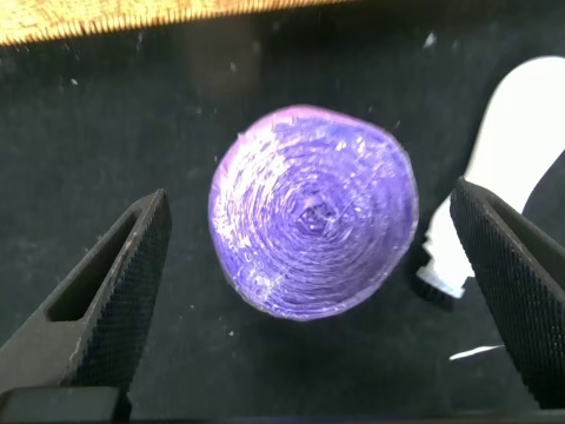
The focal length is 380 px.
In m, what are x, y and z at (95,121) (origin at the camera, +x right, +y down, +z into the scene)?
(-0.100, -0.048, 0.202)

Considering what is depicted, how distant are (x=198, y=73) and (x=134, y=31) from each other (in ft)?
0.128

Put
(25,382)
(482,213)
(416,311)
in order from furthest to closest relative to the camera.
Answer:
(416,311) > (482,213) > (25,382)

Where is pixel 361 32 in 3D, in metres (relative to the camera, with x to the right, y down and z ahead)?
(0.045, -0.101, 0.212)

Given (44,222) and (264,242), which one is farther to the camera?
(44,222)

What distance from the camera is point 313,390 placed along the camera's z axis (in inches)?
9.17

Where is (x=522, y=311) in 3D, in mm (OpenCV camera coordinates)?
(55, 23, 87)

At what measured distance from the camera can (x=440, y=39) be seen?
21.7 centimetres

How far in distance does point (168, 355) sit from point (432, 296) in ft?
0.532

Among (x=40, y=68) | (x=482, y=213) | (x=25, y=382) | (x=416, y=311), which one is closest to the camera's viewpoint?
(x=25, y=382)

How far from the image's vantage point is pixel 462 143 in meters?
0.226

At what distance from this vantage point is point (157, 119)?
0.206m

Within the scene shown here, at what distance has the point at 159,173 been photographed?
0.209 meters

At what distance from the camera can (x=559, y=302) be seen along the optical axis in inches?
2.95

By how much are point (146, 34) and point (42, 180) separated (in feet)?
0.314

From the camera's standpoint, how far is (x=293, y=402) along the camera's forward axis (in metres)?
0.232

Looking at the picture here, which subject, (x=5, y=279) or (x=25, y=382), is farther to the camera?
(x=5, y=279)

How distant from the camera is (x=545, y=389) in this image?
0.261ft

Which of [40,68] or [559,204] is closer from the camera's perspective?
[40,68]

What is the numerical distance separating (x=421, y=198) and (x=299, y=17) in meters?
0.125

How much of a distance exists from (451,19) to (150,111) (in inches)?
7.01

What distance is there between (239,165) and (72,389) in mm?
62

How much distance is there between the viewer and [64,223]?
8.11 inches
